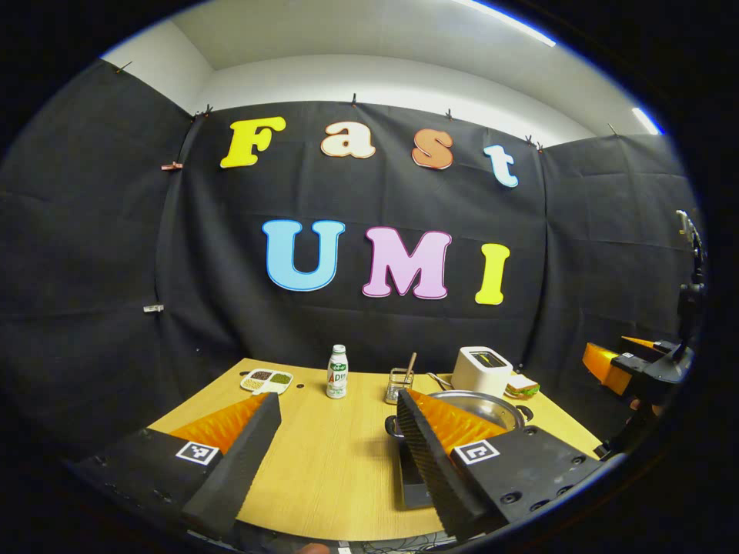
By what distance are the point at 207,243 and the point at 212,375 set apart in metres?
0.683

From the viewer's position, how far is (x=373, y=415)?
600 mm

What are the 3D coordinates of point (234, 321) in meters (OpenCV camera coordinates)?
(-0.555, 0.209, 0.894)

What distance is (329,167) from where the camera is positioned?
94.8 cm

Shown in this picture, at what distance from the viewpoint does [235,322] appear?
2.936ft

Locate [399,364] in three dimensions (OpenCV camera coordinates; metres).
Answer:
(0.133, 0.416, 0.977)

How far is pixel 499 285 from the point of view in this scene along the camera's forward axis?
100.7 cm

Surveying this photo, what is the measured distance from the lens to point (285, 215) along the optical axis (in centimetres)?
93.4

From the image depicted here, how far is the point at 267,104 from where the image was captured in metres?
0.914

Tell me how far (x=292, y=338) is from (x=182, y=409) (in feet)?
1.852

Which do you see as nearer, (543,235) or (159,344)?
(159,344)

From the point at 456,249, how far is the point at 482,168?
496 millimetres

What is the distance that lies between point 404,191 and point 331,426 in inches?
39.00

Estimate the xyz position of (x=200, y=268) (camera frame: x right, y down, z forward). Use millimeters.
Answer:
(-721, -44, 879)

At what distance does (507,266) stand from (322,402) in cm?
98.4

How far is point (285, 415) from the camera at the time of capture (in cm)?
54.8

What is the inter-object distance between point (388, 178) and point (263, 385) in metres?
1.017

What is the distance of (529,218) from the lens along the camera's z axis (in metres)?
1.018

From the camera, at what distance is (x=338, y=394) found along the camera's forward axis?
67.3 centimetres
